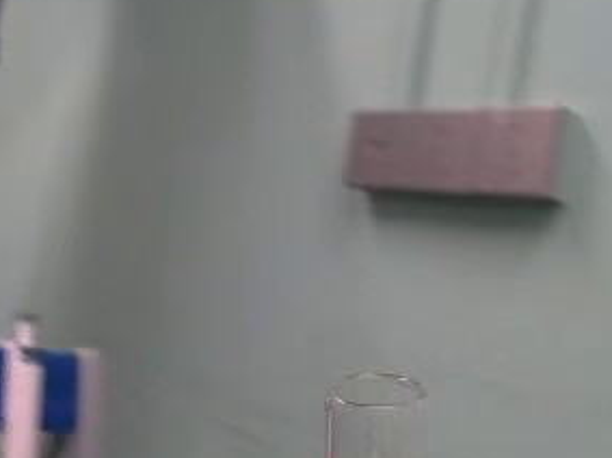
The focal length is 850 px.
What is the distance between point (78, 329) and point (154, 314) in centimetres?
21.3

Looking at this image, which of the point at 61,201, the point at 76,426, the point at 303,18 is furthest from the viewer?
the point at 61,201

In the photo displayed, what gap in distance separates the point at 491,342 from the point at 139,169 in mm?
701

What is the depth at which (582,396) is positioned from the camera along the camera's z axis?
75.9 centimetres

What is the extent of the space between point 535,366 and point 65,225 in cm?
94.2

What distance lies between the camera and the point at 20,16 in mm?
1745

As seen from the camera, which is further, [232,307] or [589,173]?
[232,307]

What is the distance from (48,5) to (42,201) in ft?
1.30

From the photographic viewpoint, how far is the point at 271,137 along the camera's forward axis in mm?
1124

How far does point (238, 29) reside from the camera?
1.21 m

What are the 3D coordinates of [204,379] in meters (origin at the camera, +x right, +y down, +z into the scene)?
(-0.137, 0.204, 1.148)

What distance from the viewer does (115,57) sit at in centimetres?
144.6

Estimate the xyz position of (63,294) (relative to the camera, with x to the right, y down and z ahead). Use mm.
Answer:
(-411, 113, 1448)

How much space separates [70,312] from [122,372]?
0.20 metres

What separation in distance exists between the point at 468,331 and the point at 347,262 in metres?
0.19

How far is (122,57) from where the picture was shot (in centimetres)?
142.8

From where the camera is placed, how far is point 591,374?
75.7cm

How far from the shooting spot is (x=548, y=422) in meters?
0.78

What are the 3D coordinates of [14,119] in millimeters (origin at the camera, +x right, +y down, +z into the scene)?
(-575, -214, 1689)

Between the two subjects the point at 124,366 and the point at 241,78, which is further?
the point at 124,366

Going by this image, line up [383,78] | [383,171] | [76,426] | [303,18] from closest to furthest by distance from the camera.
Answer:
[76,426], [383,171], [383,78], [303,18]

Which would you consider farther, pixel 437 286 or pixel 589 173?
pixel 437 286

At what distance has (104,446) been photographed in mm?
1292
